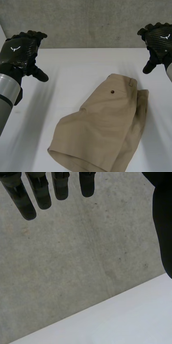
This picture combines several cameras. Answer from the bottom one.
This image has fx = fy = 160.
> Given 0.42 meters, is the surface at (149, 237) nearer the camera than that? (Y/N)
N.
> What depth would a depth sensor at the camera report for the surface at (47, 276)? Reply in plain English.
The depth of the surface at (47, 276) is 0.692 meters.
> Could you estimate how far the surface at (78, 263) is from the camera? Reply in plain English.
The distance between the lens and the surface at (78, 263) is 0.715 meters.
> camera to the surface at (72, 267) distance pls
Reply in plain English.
The distance from the camera to the surface at (72, 267) is 0.711 meters.
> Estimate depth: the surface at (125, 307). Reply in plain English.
The surface at (125, 307) appears at a camera distance of 0.610 meters.
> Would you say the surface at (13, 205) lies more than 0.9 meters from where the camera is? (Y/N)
N.
